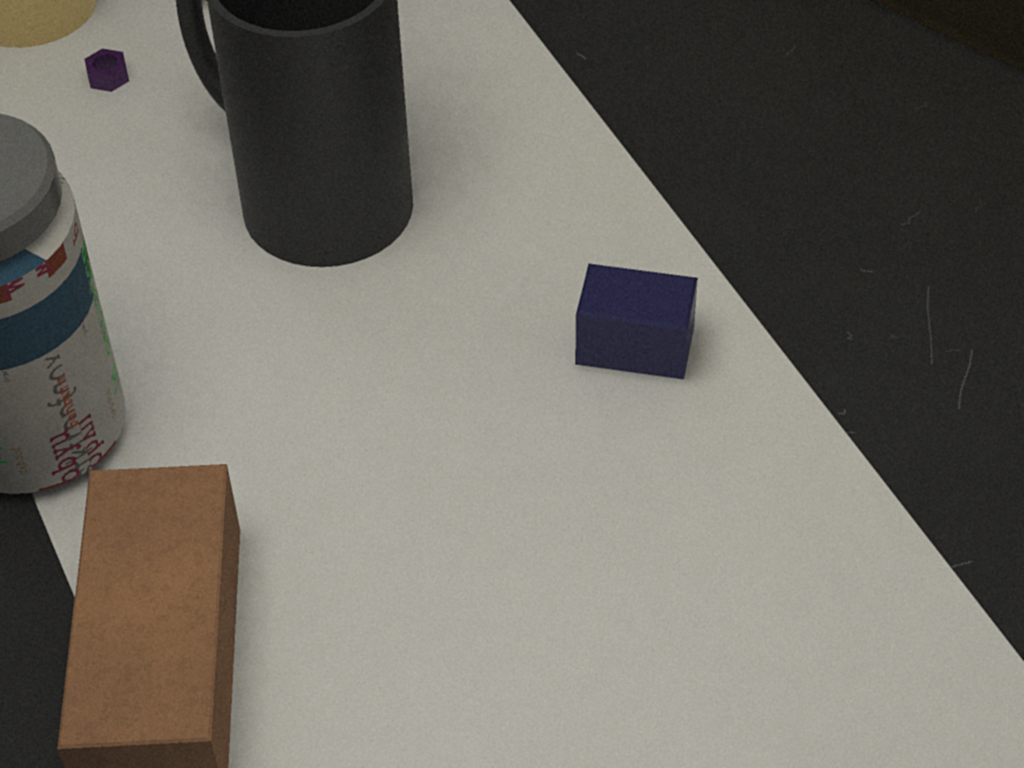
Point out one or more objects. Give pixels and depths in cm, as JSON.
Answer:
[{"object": "box", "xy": [153, 621], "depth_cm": 60.2}]

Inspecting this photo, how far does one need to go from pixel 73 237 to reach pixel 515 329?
0.174m

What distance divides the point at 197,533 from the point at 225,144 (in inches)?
8.80

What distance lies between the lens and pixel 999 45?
0.812 meters

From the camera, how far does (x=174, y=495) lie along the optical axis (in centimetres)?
63.4

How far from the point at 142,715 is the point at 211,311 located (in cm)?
19.8

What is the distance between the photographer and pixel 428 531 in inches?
26.32

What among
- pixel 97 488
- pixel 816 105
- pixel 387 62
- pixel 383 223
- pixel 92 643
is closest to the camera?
pixel 92 643

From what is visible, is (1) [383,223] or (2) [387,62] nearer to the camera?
(2) [387,62]

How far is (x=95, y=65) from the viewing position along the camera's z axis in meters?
0.821

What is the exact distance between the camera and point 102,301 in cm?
74.1

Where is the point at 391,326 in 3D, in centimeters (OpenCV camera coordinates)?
(-4.4, -2.1, 73.0)

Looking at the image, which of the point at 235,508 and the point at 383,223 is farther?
the point at 383,223

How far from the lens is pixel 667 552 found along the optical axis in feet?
2.169

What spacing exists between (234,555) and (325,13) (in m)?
0.212

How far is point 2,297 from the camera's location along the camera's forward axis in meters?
0.607

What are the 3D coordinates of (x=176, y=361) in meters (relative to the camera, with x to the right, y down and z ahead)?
(-0.120, -0.008, 0.721)

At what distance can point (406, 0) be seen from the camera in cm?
85.3
